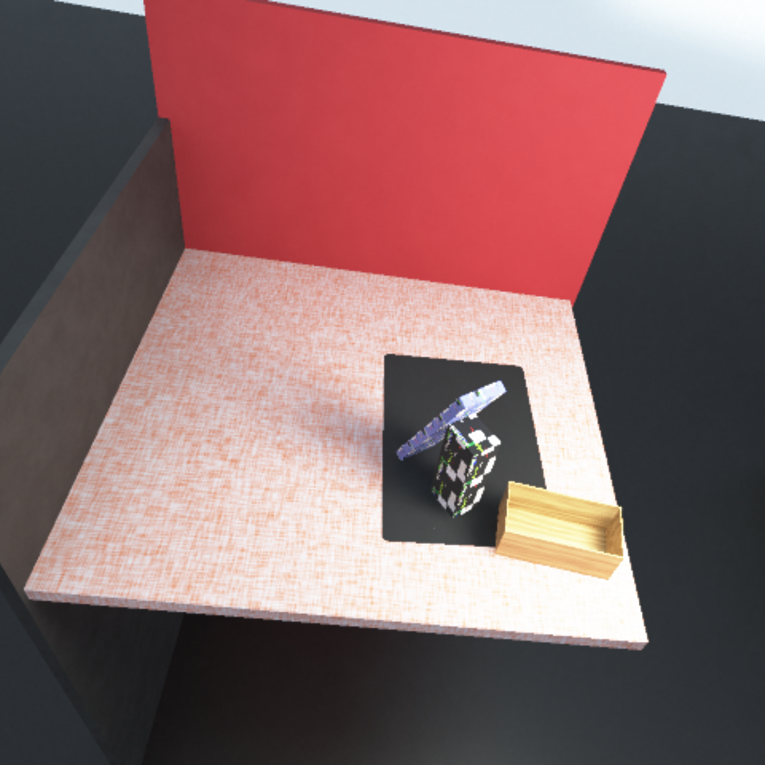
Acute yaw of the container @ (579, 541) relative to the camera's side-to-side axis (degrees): 12
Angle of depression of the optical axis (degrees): 45
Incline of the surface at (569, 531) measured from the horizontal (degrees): 1
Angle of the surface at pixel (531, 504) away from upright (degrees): 1
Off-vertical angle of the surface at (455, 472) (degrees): 0
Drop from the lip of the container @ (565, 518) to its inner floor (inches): 2.5
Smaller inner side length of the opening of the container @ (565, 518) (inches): 3.4
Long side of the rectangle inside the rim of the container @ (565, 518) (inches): 6.7
